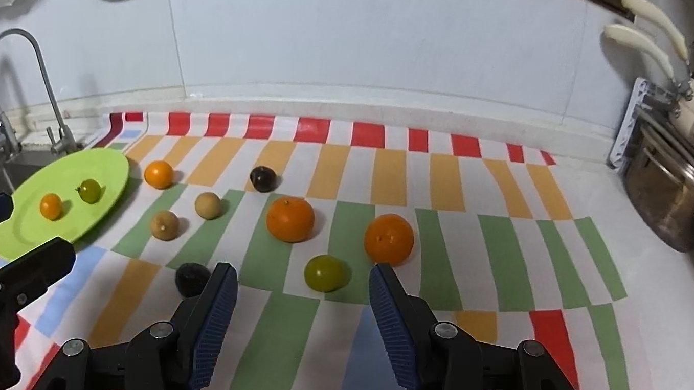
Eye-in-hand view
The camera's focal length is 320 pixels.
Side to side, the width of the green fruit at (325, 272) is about 3.3 cm.
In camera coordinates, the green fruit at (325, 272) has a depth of 22.2 cm.
